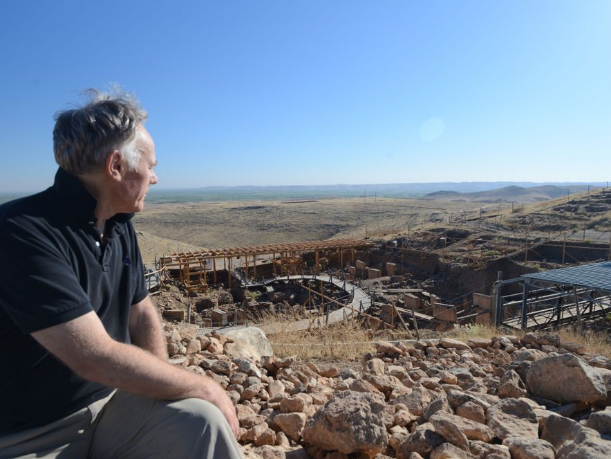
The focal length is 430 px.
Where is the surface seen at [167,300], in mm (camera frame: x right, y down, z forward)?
(-6041, 3097, 18773)

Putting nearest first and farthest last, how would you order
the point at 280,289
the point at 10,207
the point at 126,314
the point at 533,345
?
the point at 10,207, the point at 126,314, the point at 533,345, the point at 280,289

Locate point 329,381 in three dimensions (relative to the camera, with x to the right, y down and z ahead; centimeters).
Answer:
(22, 140, 394)

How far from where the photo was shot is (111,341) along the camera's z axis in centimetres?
160

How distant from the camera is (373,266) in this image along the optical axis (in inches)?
1053

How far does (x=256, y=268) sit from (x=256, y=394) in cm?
2222

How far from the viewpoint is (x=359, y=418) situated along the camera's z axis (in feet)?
7.47

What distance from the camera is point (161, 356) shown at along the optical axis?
2402mm

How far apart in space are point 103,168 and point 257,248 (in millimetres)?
22477

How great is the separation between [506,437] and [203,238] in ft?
180

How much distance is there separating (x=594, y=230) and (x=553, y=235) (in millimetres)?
2637

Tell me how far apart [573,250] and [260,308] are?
1619cm

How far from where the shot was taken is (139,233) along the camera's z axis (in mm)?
43948

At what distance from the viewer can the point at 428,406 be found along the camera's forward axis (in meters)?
2.78

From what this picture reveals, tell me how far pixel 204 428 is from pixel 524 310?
11444 mm

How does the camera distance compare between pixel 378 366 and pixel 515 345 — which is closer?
pixel 378 366

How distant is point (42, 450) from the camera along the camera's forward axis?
169 centimetres

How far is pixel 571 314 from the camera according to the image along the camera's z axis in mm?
13993

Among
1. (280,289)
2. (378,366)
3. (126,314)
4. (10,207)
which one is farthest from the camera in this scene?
(280,289)

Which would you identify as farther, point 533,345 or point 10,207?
point 533,345

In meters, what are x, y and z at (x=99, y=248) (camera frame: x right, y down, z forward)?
(-0.92, 0.08, 1.92)

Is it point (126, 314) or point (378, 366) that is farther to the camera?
point (378, 366)

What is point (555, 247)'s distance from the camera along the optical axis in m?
22.2
